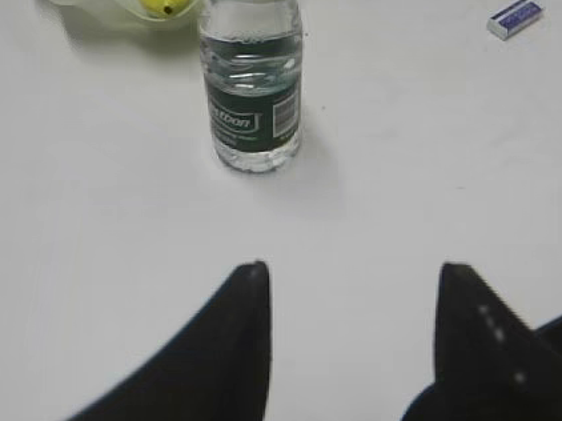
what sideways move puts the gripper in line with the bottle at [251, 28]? 4.9 cm left
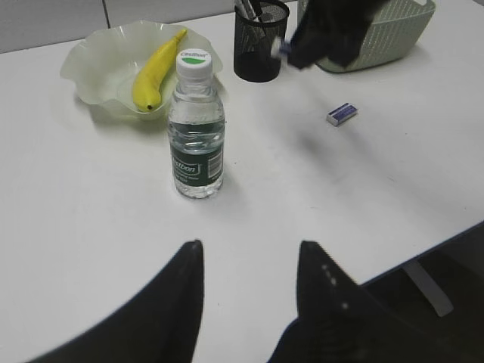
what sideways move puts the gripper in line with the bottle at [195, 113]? 4.8 cm left
